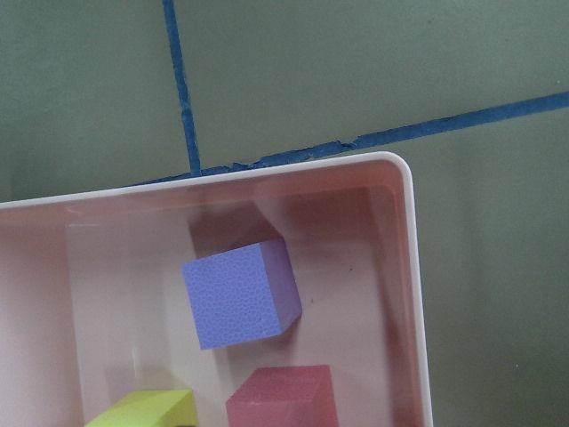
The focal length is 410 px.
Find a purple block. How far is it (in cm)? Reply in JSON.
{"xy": [242, 289], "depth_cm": 27.5}
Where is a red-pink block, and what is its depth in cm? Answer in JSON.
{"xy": [293, 396], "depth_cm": 27.4}
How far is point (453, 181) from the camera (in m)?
0.294
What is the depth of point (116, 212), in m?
0.359
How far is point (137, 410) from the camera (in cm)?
32.9
